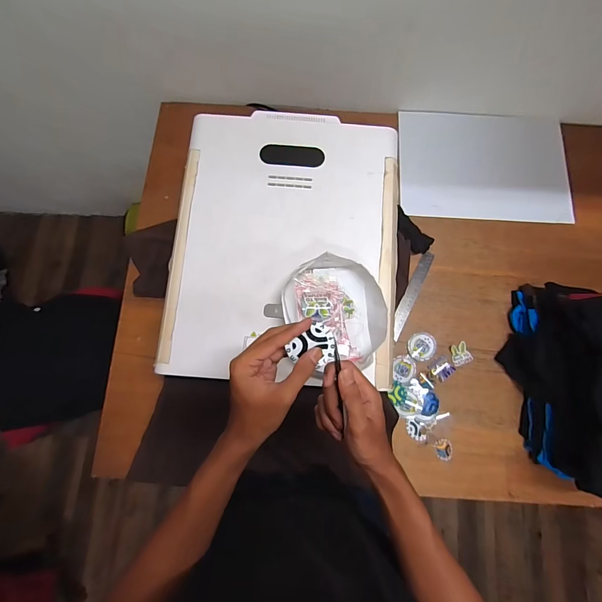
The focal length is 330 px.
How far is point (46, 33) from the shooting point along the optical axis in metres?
1.274

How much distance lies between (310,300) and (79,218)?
164.5 centimetres

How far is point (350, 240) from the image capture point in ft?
1.989

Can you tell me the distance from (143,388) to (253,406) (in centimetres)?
45.9

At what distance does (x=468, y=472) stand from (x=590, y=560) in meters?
1.250

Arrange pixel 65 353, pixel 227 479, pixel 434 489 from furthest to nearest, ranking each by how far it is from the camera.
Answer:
pixel 65 353 > pixel 434 489 > pixel 227 479

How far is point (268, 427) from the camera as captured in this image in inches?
14.09

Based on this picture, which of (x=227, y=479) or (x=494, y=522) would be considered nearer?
(x=227, y=479)

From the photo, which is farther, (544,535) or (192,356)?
(544,535)

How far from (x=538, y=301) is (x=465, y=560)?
123.6 cm

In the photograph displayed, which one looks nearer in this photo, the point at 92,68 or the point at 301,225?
the point at 301,225

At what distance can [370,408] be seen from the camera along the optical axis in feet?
1.246

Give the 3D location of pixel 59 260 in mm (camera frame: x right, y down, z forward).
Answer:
(-1184, -199, 1633)

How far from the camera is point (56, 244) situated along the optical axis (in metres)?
1.658

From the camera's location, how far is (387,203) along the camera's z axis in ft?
2.038

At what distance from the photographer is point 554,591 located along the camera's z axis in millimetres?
1326

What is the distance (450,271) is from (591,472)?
433 millimetres

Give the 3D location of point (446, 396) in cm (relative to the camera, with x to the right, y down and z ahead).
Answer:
(31.1, 20.4, 71.2)

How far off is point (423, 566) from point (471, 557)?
4.420 feet

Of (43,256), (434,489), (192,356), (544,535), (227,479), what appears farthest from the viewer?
(43,256)

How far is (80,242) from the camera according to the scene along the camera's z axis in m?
1.648

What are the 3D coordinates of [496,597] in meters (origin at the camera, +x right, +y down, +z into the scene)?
(0.772, 1.168, 1.314)

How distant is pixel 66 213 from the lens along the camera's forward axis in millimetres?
1689
